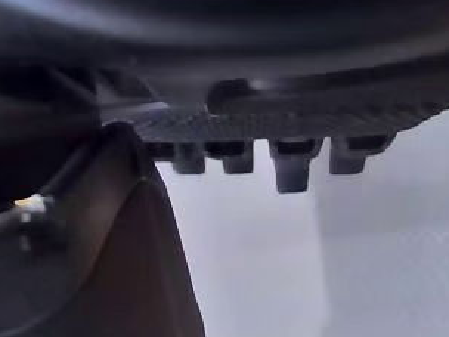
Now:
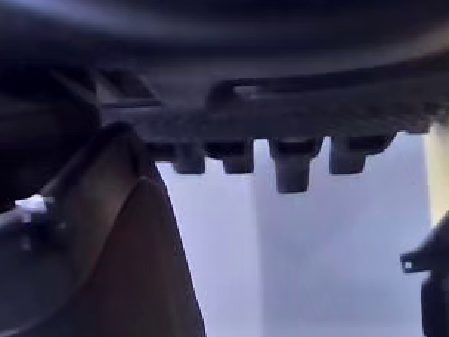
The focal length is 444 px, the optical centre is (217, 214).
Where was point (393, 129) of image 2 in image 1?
on the gripper
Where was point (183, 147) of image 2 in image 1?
on the gripper
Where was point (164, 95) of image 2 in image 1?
on the gripper
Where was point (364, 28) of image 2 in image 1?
on the gripper
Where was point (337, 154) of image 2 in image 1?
on the gripper
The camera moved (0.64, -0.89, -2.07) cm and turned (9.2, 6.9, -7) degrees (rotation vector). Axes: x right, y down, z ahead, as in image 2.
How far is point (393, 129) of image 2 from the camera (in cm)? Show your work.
In image 1: it moves with the camera, so can't triangulate
Estimated depth ~ 8.1 cm
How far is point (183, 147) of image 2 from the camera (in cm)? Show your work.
In image 1: it moves with the camera, so can't triangulate
Estimated depth ~ 9.6 cm
